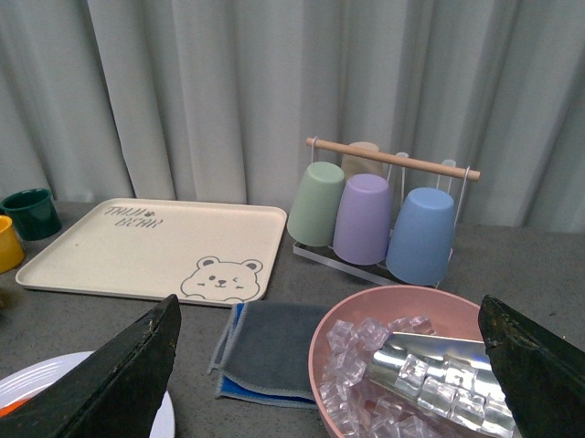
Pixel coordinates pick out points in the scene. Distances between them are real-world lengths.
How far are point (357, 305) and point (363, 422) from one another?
0.107m

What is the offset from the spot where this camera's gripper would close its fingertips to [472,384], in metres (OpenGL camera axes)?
(0.136, -0.107, -0.190)

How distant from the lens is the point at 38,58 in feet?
1.973

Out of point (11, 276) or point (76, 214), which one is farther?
point (76, 214)

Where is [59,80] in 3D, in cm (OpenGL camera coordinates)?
(-39.7, 24.3, -61.3)

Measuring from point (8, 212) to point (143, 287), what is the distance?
0.303m

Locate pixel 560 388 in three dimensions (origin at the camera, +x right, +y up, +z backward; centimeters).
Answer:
(5.4, -3.4, -7.3)

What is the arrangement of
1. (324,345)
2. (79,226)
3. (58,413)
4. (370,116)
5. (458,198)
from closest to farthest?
(58,413)
(324,345)
(458,198)
(370,116)
(79,226)

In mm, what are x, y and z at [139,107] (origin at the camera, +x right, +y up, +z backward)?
(-263, 199, -620)

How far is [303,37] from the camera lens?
21.42 inches

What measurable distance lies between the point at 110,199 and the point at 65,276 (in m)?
0.234

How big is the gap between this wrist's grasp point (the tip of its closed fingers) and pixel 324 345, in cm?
25.5

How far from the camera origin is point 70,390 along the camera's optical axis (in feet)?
0.214

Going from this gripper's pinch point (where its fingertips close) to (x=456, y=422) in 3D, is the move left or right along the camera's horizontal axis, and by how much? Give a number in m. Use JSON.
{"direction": "right", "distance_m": 0.116}

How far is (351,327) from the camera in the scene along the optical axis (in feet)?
1.148

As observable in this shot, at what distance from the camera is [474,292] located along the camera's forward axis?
52.1 cm

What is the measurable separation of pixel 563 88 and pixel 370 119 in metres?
0.291

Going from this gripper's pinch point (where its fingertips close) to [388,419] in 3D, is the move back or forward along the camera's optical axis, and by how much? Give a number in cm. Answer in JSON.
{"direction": "forward", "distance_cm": 19.9}

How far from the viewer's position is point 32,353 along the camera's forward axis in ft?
1.419

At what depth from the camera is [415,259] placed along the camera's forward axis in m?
0.440

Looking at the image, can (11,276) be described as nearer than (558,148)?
Yes

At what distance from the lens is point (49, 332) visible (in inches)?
18.16

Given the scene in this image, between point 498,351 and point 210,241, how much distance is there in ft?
1.886

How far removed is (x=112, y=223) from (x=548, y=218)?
824mm

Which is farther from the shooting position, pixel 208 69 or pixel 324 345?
pixel 208 69

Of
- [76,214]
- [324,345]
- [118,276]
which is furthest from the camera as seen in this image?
[76,214]

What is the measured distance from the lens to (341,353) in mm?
333
